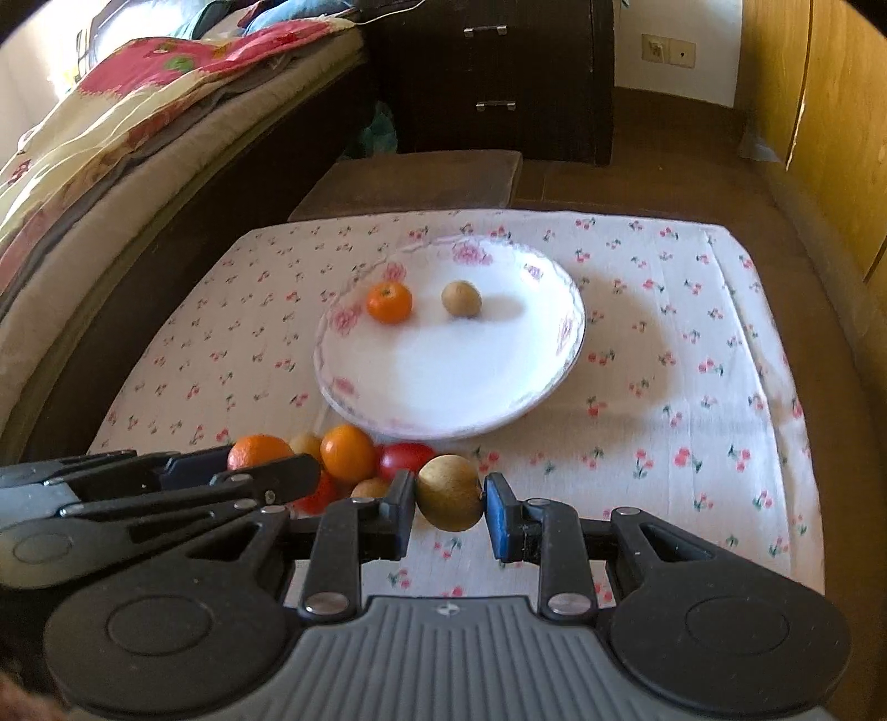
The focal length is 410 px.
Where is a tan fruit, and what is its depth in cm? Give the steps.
Position in the image: (448, 486)
Opposite edges: (444, 455), (453, 532)
Size in the image = sqrt((453 - 444)^2 + (532 - 455)^2) = 78 px
Physical size ≈ 2.7 cm
Distance from the camera = focal length * physical size / size in the image = 410 * 2.7 / 78 = 14.2 cm
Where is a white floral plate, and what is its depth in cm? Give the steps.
Position in the image: (436, 376)
Opposite edges: (313, 353), (584, 323)
Size in the image = sqrt((584 - 313)^2 + (353 - 323)^2) = 273 px
Physical size ≈ 18.0 cm
Distance from the camera = focal length * physical size / size in the image = 410 * 18.0 / 273 = 27.0 cm
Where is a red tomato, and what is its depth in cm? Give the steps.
Position in the image: (411, 456)
Opposite edges: (378, 467), (432, 449)
Size in the image = sqrt((432 - 378)^2 + (467 - 449)^2) = 57 px
Physical size ≈ 3.3 cm
Distance from the camera = focal length * physical size / size in the image = 410 * 3.3 / 57 = 23.7 cm
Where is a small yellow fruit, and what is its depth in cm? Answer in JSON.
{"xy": [361, 486], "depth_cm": 22.3}
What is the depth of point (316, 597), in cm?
5.8
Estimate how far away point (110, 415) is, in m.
0.311
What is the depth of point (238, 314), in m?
0.365
